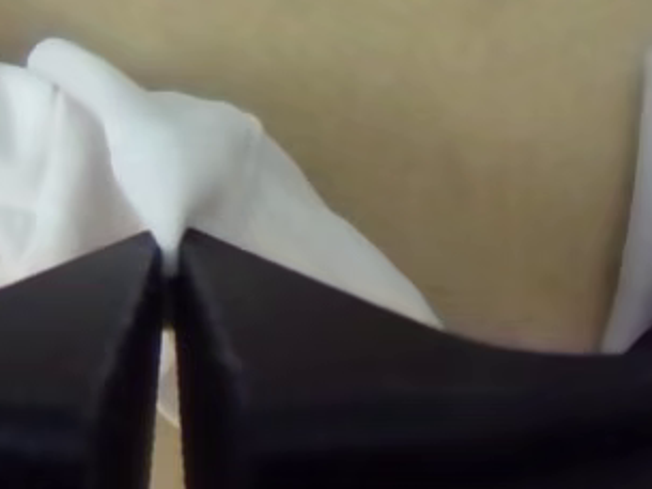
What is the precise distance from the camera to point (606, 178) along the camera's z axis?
9.59 inches

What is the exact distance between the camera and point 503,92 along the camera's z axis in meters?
0.238

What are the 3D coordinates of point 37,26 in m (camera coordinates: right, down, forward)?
(-0.088, -0.066, 0.206)

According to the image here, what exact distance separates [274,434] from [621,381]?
0.025 meters

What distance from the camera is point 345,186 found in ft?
0.730

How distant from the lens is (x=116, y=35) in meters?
0.211

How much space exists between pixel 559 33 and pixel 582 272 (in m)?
0.083

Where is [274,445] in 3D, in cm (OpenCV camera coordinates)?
(-0.3, 1.2, 4.3)

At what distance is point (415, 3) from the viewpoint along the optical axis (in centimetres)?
23.4

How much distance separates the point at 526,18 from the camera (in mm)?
244

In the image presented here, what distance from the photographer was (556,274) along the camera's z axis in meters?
0.236

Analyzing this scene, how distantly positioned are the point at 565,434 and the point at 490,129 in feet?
0.648

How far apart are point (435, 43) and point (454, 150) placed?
1.42 inches

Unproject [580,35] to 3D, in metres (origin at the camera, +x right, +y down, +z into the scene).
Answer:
(0.094, -0.070, 0.248)

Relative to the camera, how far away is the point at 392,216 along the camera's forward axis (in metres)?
0.225

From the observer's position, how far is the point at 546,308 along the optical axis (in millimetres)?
234
